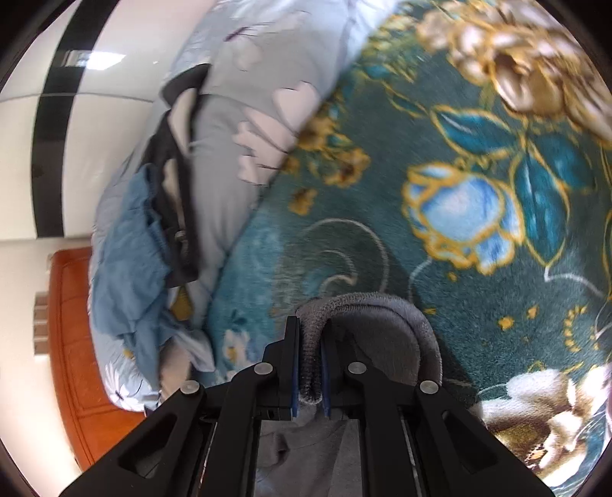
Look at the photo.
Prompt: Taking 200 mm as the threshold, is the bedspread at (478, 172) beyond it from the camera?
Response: nope

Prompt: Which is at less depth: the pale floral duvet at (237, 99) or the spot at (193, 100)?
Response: pale floral duvet at (237, 99)

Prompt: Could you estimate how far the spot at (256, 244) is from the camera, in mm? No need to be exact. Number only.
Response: 265

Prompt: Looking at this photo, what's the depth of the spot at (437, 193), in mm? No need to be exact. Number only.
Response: 133

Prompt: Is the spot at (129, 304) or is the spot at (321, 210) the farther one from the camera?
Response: spot at (129, 304)

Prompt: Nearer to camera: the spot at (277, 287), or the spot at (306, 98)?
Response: spot at (306, 98)

